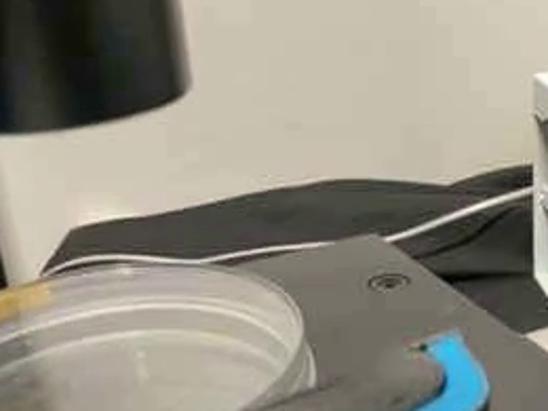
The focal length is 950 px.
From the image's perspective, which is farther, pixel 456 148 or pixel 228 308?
pixel 456 148

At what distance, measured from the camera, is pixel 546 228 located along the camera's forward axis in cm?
64.3

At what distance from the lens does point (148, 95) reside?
156 millimetres

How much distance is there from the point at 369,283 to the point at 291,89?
2.058ft

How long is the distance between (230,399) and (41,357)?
1.91 inches

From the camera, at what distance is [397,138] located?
0.902 metres

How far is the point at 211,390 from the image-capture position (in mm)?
187

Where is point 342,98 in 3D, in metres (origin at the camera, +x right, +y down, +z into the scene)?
(0.064, -0.100, 0.888)

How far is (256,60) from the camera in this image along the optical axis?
0.873 m

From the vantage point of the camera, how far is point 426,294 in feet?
0.849

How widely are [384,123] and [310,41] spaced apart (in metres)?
0.104

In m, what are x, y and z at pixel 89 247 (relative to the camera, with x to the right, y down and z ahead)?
(-0.173, 0.040, 0.902)

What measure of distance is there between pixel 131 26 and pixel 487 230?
610 millimetres

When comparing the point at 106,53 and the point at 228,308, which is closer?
the point at 106,53

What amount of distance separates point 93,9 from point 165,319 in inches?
3.60

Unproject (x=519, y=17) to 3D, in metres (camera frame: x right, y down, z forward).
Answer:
(0.226, -0.172, 0.871)

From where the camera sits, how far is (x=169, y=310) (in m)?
0.222

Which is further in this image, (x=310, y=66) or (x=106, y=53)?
(x=310, y=66)

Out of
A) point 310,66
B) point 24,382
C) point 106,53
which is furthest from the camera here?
point 310,66

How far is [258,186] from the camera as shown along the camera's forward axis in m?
0.911

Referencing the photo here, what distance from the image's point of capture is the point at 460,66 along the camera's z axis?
2.898 feet

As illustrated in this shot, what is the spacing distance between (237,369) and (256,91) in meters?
0.703

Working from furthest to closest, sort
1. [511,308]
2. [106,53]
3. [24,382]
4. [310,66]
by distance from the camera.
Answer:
[310,66], [511,308], [24,382], [106,53]
